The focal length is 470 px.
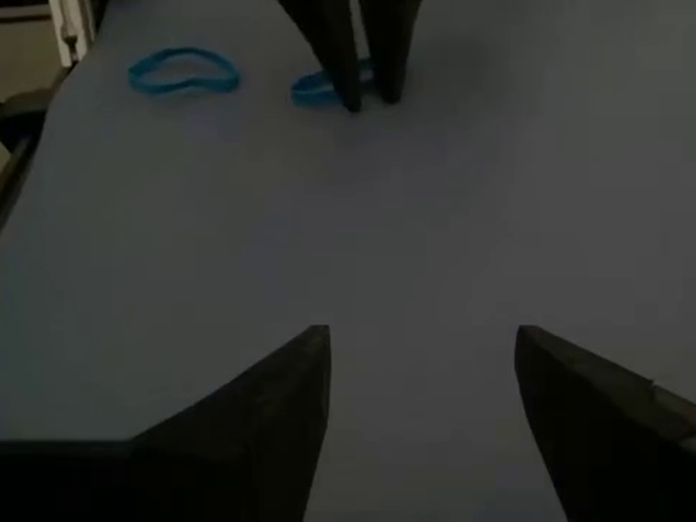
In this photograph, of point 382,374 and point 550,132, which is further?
point 550,132

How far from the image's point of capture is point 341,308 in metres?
0.194

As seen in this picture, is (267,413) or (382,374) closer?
(267,413)

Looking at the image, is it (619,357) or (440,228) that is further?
(440,228)

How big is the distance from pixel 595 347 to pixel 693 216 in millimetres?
90

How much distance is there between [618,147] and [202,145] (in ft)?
0.739

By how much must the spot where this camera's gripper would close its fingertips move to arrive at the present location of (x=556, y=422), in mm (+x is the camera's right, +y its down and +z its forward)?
(20, 11, -24)

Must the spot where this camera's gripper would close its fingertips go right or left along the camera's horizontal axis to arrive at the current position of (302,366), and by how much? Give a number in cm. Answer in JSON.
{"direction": "left", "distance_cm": 2.6}

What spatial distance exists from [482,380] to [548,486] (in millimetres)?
40

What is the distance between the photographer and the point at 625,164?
228mm

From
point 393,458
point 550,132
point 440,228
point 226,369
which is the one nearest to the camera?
point 393,458

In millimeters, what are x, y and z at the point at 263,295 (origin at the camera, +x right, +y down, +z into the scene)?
(-35, 14, 203)

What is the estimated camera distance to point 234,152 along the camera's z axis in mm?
264

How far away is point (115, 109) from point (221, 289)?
0.168m

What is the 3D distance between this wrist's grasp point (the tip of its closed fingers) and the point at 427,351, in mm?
73

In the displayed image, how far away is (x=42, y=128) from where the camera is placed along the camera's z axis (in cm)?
30.0

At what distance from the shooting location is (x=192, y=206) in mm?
241

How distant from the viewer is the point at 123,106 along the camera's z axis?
30.3 centimetres

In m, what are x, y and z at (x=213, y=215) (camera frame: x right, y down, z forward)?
(-0.065, -0.022, 0.235)

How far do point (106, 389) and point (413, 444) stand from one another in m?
0.117

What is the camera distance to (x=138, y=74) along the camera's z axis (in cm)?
32.2

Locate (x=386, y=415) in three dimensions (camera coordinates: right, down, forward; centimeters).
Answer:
(1.4, 5.4, 16.5)

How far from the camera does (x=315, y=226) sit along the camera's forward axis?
0.223 metres

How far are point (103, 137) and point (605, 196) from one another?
277mm

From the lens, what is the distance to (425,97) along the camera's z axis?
278 mm

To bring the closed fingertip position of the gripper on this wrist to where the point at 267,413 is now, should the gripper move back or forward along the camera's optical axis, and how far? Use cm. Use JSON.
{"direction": "back", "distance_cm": 4.2}

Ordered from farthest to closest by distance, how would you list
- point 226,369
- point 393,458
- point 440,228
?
point 440,228, point 226,369, point 393,458
